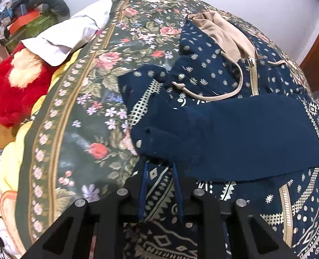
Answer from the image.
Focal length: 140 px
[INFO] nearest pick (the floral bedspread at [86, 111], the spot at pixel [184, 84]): the floral bedspread at [86, 111]
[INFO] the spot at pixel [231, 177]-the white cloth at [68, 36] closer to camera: the spot at pixel [231, 177]
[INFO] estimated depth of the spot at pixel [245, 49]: 20.1 cm
